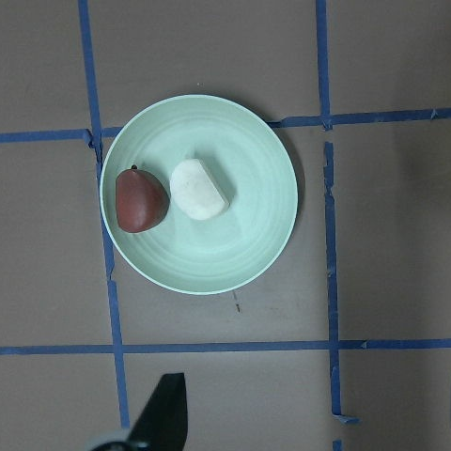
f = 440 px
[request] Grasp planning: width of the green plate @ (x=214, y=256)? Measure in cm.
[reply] ~19.9 centimetres
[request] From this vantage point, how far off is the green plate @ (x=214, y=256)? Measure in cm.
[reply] ~46.5 centimetres
